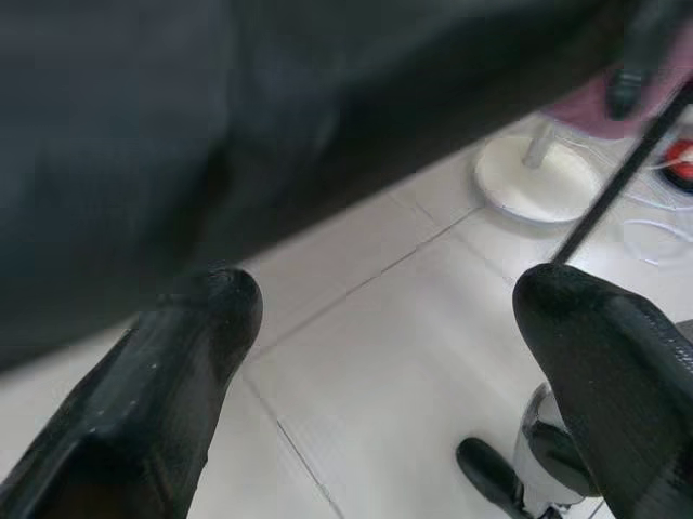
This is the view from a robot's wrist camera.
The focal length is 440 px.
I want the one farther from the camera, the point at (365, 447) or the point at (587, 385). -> The point at (365, 447)
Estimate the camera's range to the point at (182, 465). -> 2.5 inches
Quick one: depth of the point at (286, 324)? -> 33.3 inches
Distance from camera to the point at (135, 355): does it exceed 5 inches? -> Nope
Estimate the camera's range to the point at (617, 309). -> 2.8 inches
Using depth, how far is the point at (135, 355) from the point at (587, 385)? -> 2.9 inches
